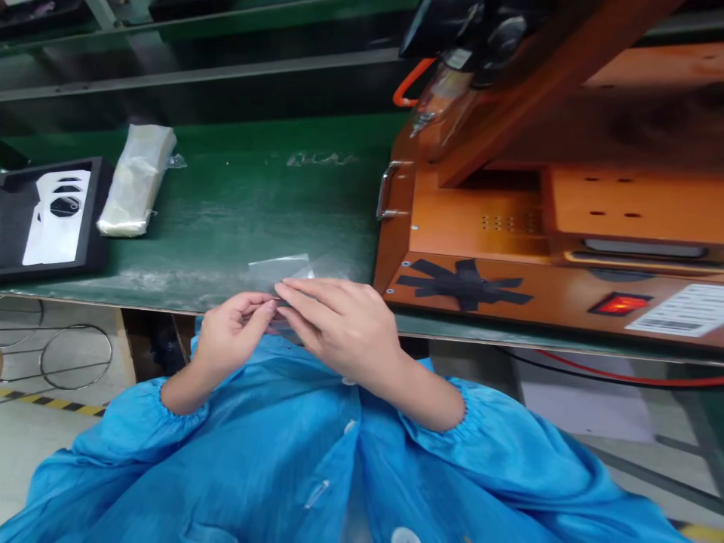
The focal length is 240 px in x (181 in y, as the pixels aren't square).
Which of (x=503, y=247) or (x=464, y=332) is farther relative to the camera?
(x=464, y=332)

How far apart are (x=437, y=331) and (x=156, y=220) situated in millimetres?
472

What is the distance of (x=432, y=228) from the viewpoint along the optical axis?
11.72 inches

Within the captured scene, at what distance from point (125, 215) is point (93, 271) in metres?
0.143

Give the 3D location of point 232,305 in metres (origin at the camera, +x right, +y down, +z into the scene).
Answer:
(-0.126, 0.047, 0.225)

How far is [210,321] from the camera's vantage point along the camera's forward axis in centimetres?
20.8

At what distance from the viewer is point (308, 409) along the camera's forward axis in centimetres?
27.6

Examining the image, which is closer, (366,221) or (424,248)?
(424,248)

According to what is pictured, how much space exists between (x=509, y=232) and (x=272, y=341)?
0.364 meters

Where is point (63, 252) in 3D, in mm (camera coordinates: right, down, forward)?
(-430, -42, 219)

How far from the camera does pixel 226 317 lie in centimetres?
21.4

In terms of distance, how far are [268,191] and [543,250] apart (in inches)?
13.30

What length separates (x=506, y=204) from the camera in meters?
0.327

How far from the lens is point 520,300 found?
337 millimetres

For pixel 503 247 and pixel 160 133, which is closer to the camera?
pixel 503 247

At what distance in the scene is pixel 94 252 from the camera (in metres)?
0.263

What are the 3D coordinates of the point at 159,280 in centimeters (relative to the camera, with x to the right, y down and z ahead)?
(-29.1, 1.9, 28.5)

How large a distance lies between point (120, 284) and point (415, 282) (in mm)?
410

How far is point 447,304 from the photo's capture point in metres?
0.332

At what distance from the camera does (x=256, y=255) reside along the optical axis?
0.343m

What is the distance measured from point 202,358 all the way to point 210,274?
0.168 m
